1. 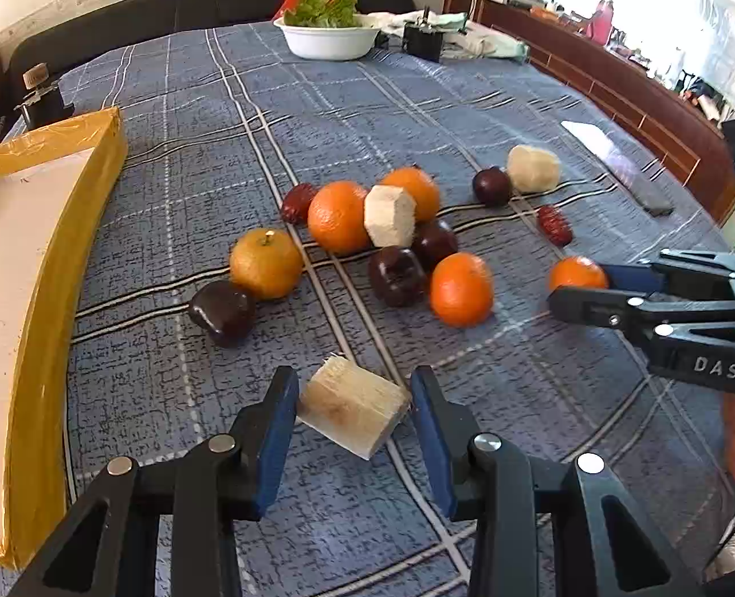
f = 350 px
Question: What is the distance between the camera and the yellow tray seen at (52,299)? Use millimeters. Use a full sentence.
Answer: Looking through the camera, the yellow tray seen at (52,299) is about 117 millimeters away.

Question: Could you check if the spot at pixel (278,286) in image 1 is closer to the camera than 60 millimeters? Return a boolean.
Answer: false

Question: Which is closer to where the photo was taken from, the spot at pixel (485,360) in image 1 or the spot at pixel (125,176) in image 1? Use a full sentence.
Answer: Of the spot at pixel (485,360) in image 1 and the spot at pixel (125,176) in image 1, nearest the camera position is the spot at pixel (485,360) in image 1.

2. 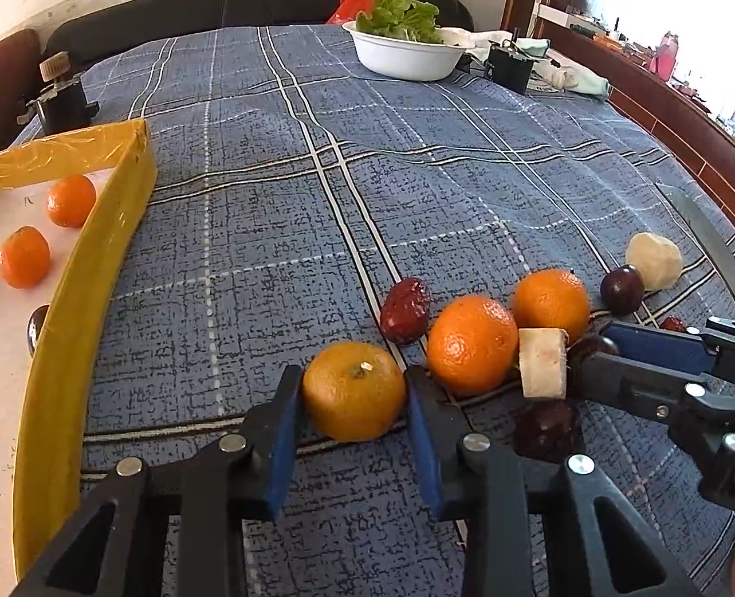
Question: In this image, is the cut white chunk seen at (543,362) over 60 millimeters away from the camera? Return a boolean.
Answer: true

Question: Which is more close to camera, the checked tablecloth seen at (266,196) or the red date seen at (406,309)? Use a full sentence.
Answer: Between the checked tablecloth seen at (266,196) and the red date seen at (406,309), the one more in the foreground is the red date.

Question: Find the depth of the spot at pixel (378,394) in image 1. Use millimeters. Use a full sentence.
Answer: The range from the camera to the spot at pixel (378,394) in image 1 is 113 millimeters.

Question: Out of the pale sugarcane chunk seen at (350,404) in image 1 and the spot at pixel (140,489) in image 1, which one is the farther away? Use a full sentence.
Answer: Checking the pale sugarcane chunk seen at (350,404) in image 1 against the spot at pixel (140,489) in image 1, the farther from the camera turns out to be the pale sugarcane chunk seen at (350,404) in image 1.

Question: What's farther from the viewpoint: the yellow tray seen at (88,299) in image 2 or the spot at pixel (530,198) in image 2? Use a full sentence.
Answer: Measured from the camera, the farther of the yellow tray seen at (88,299) in image 2 and the spot at pixel (530,198) in image 2 is the spot at pixel (530,198) in image 2.

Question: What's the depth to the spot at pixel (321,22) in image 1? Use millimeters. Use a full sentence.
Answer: The distance from the camera to the spot at pixel (321,22) in image 1 is 341 millimeters.

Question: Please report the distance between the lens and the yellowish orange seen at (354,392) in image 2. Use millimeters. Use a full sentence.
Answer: From the look of it, the yellowish orange seen at (354,392) in image 2 is 100 millimeters from the camera.

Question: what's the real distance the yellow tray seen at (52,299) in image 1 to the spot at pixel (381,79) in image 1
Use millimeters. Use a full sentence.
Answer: Measured in 3D, the distance from the yellow tray seen at (52,299) in image 1 to the spot at pixel (381,79) in image 1 is 376 millimeters.

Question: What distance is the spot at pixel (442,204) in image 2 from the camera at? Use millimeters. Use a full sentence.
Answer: The z-distance from the camera to the spot at pixel (442,204) in image 2 is 198 millimeters.

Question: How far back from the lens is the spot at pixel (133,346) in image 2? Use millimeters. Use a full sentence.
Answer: Relative to the camera, the spot at pixel (133,346) in image 2 sits at a depth of 127 millimeters.

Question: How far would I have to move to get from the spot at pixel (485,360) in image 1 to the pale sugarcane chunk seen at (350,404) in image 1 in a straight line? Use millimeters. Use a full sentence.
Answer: As the crow flies, the spot at pixel (485,360) in image 1 to the pale sugarcane chunk seen at (350,404) in image 1 is 76 millimeters.

